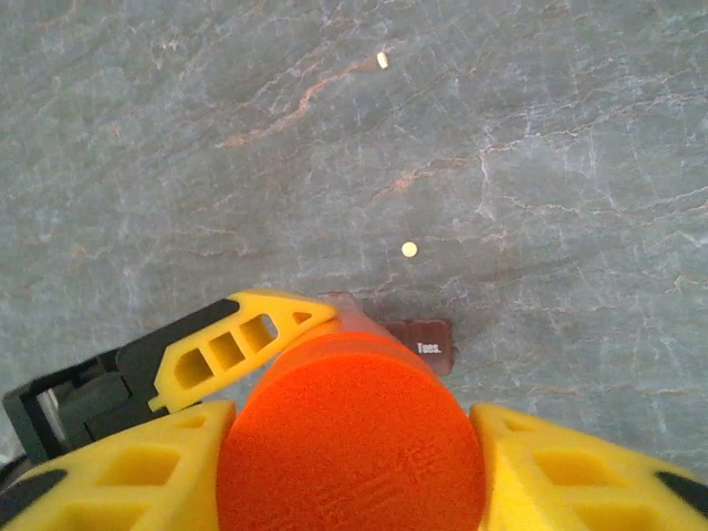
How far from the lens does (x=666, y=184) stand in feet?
0.879

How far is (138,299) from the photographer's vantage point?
44.5 centimetres

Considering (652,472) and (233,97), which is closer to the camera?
(652,472)

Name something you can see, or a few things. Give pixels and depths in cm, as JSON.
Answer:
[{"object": "cap", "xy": [352, 444], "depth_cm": 7.8}, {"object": "dark red box", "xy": [426, 335], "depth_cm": 30.5}]

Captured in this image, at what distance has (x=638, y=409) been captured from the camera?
27.6 centimetres

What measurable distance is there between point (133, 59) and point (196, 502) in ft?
1.617

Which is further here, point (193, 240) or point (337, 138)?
point (193, 240)

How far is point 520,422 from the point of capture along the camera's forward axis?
0.081 metres

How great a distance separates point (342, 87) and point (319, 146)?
5.1cm

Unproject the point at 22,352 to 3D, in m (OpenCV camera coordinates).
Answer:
(-0.410, 0.110, 0.522)

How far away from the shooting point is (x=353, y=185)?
0.350m

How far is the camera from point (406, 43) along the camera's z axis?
0.330 metres

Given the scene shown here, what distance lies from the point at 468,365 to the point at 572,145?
169 millimetres

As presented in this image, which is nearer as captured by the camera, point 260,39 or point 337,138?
point 337,138

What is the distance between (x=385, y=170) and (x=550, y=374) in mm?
191

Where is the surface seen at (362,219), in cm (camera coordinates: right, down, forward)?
(0.3, -3.4, 34.8)

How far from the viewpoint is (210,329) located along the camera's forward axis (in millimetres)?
138

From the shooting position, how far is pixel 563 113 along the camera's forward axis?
0.950ft
